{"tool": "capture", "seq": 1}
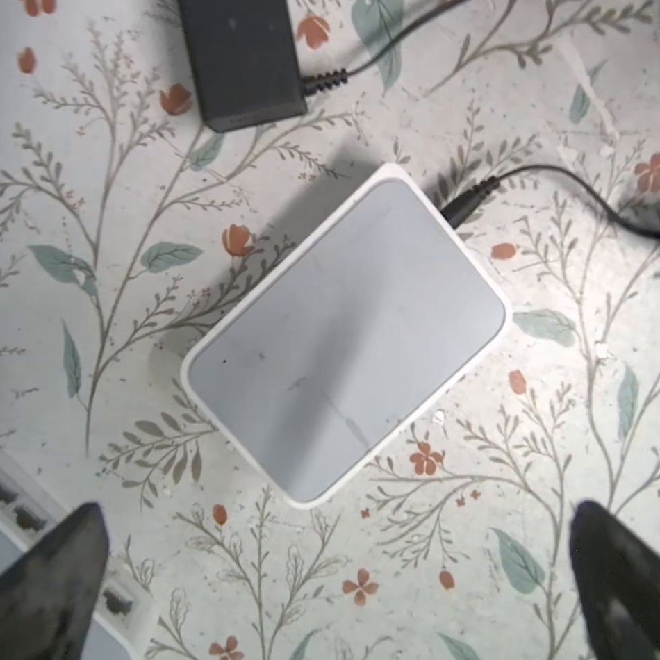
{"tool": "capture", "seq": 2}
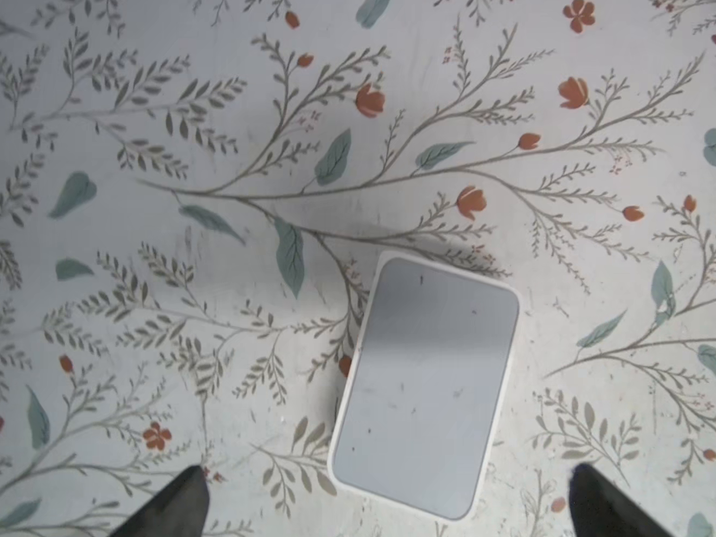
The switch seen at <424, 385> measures 0.069 m across.
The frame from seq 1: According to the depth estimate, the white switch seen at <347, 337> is 0.161 m from the camera.
